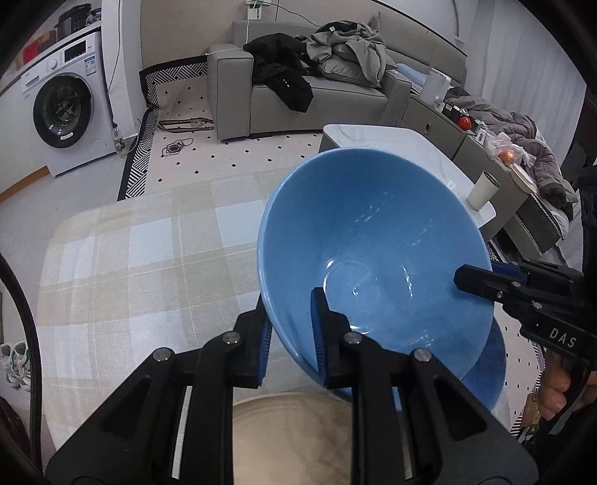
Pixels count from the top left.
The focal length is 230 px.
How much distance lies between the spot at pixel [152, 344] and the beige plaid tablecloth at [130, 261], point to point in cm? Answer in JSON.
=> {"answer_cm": 16.6}
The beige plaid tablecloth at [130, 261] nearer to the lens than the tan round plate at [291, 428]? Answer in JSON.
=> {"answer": false}
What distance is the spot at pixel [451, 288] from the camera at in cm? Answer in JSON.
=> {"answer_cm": 18.1}
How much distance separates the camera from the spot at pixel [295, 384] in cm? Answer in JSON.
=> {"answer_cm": 26.7}
